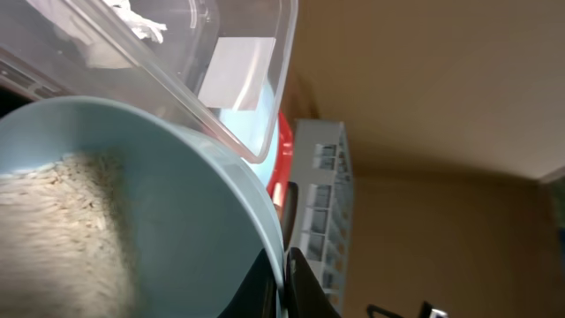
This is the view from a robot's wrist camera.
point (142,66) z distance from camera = 114 mm
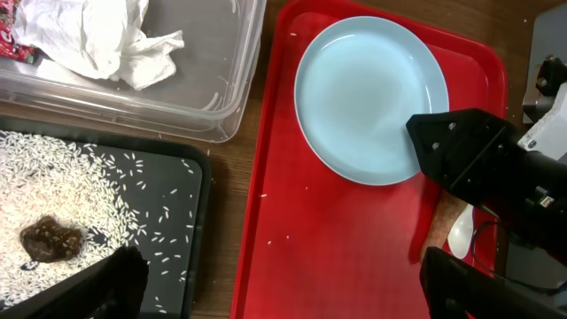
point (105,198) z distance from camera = 263 mm
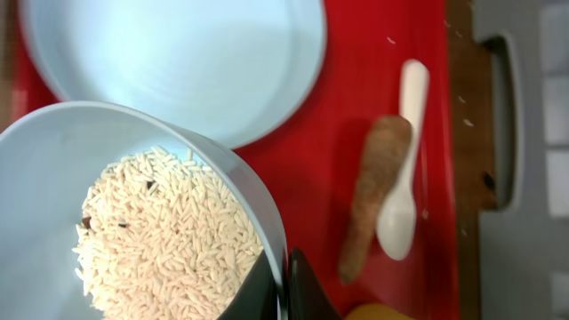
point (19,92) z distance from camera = 173 mm
